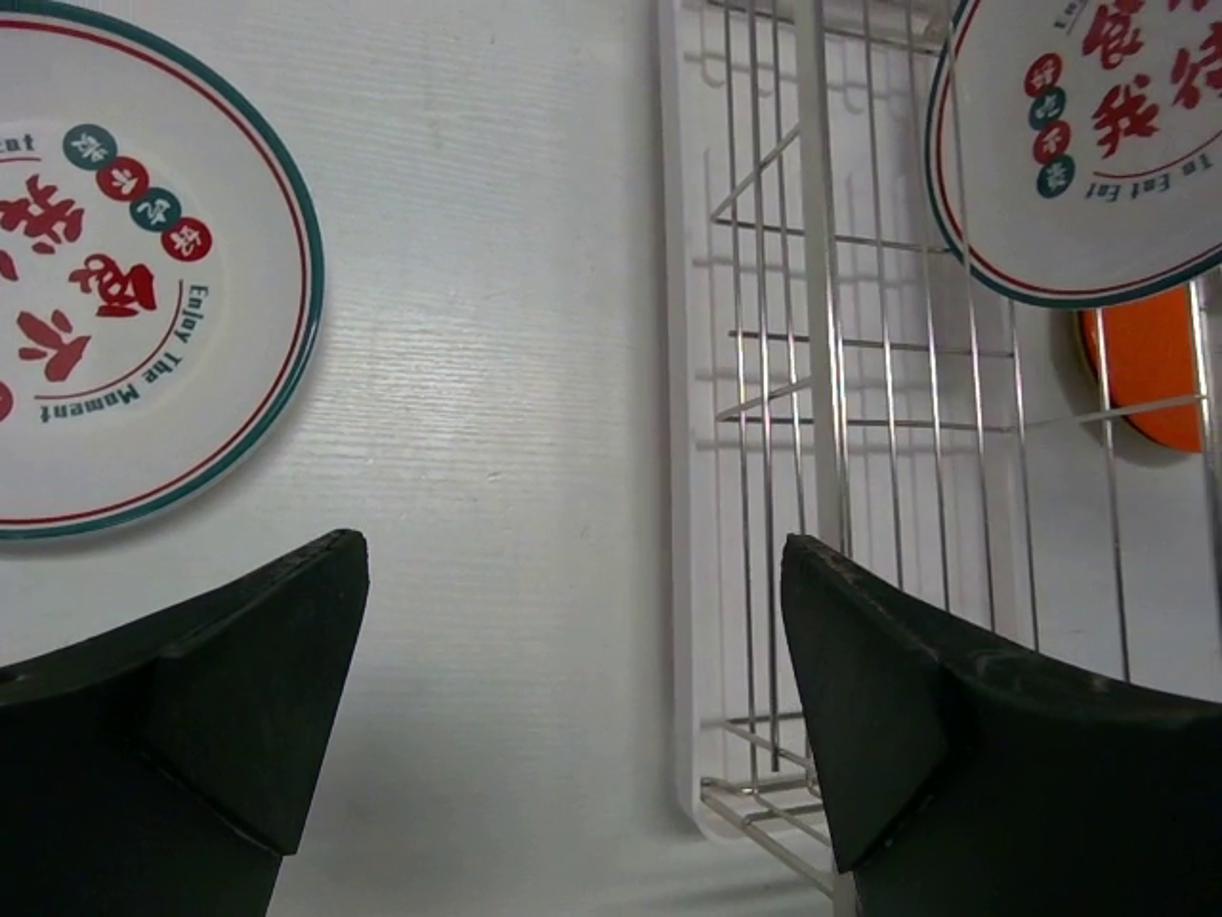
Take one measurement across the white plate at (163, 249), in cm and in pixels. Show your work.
Real size ≈ 18.2 cm
Edges: (161, 41), (161, 507)
Size in the image = 507 - 41 = 466 px
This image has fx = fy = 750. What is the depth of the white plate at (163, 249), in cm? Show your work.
Distance = focal length * real size / size in the image = 750 * 18.2 / 466 = 29.3 cm
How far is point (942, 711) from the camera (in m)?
0.08
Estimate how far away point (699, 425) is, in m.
0.36
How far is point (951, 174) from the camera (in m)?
0.37
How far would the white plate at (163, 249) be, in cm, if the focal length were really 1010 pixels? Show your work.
Distance = focal length * real size / size in the image = 1010 * 18.2 / 466 = 39.4 cm
